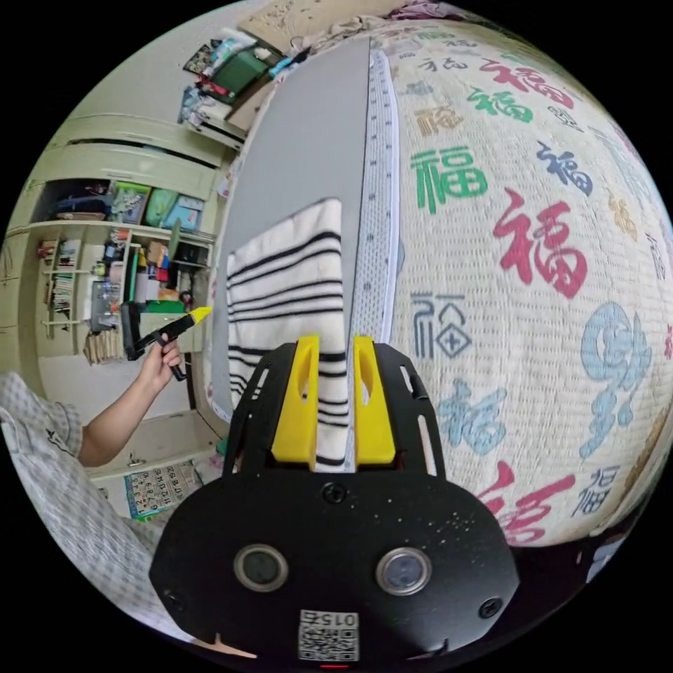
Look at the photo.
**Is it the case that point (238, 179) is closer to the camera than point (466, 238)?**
No.

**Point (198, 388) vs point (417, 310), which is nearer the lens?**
Point (417, 310).

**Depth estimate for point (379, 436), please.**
64 millimeters.

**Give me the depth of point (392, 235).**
198 millimeters.

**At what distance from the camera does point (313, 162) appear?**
249 millimeters.

